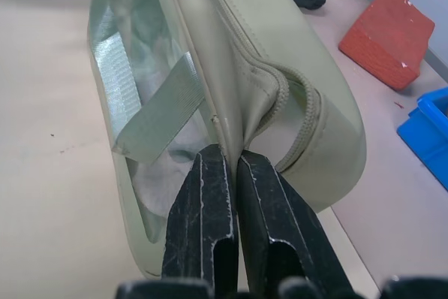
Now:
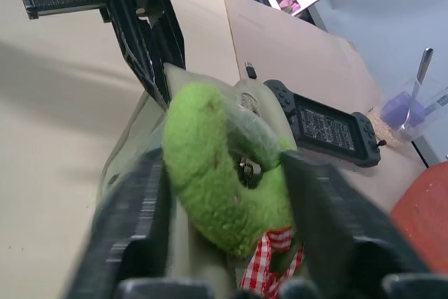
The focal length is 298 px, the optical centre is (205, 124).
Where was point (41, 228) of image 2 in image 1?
[55, 85]
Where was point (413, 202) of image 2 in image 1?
[359, 21]
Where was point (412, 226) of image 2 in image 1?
[359, 35]
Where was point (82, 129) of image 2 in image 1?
[57, 15]
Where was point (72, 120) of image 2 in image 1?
[45, 10]
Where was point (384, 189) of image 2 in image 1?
[336, 24]
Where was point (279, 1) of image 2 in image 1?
out of view
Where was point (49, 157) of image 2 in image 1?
[38, 39]
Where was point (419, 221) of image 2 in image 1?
[365, 32]
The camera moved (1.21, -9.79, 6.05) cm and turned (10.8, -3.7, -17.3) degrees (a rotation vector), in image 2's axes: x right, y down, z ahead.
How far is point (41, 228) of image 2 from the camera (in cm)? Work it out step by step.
Same point in image 1: (55, 85)
Lens distortion: small
Corrected for the turn = (55, 85) rotated by (-10.8, 3.7, 17.3) degrees = (90, 103)
Disparity in y = 103 - 228 = -125 px
Pixels from centre = 103 - 124 = -21 px
Depth = (focal length × move down - pixels from centre × move ahead) / disparity = (298 × (-9.79) - (-21) × 6.05) / (-125) = (-2917.42 - (-127.05)) / (-125) = -2790.37 / (-125) = 22.3 cm
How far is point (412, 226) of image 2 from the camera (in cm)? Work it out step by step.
Same point in image 1: (359, 35)
Lens distortion: small
Corrected for the turn = (359, 35) rotated by (-10.8, 3.7, 17.3) degrees = (392, 143)
Disparity in y = 143 - 226 = -83 px
Pixels from centre = 143 - 124 = 19 px
Depth = (focal length × move down - pixels from centre × move ahead) / disparity = (298 × (-9.79) - 19 × 6.05) / (-83) = (-2917.42 - 114.95) / (-83) = -3032.37 / (-83) = 36.5 cm
